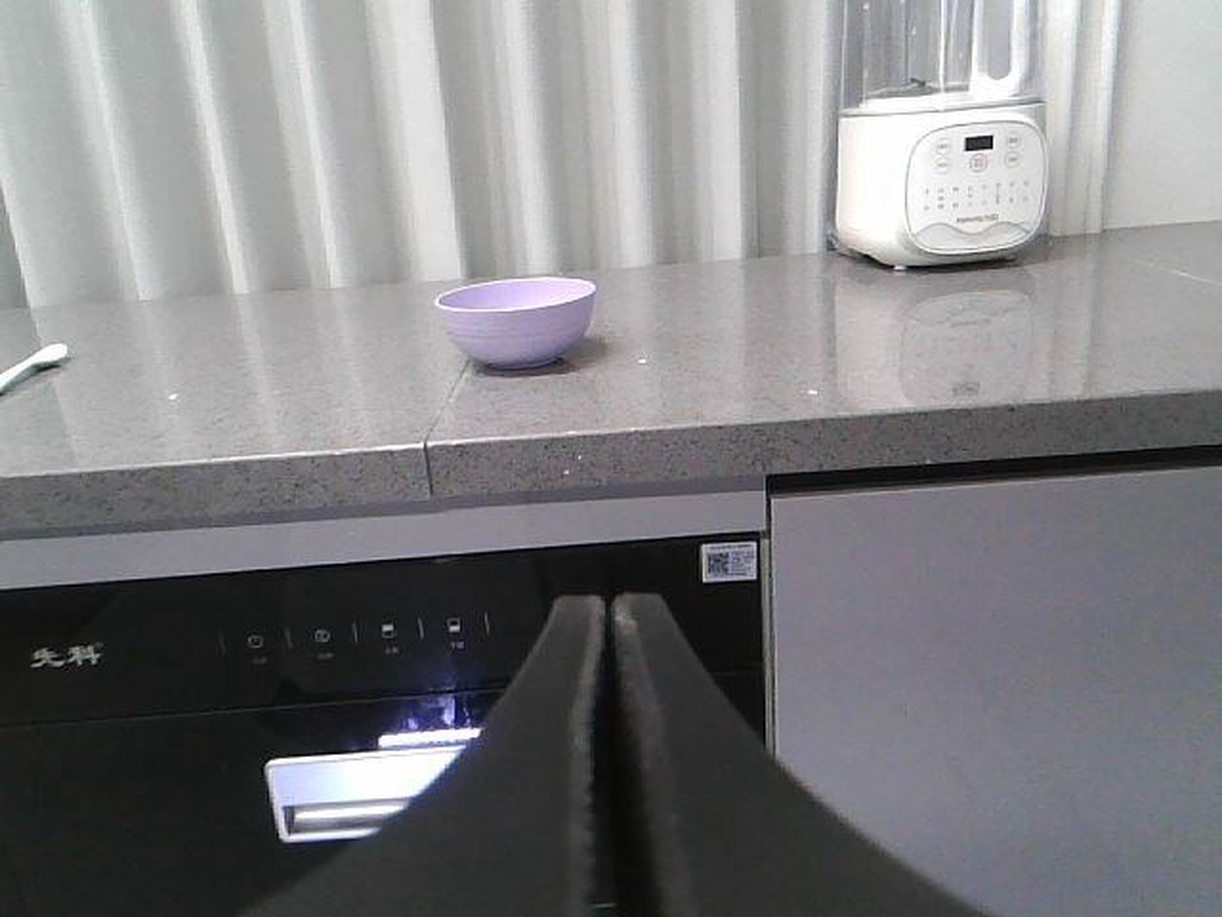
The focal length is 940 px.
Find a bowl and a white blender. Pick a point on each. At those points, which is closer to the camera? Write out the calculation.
Bowl: pixel (520, 323), depth ≈ 73.9 cm
White blender: pixel (944, 151), depth ≈ 98.8 cm
Depths: 73.9 < 98.8
Closer to the camera: bowl
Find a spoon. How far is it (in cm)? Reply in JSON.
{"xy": [52, 354], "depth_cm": 92.6}
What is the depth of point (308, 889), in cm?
6.0
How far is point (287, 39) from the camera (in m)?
1.18
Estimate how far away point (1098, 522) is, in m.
0.66
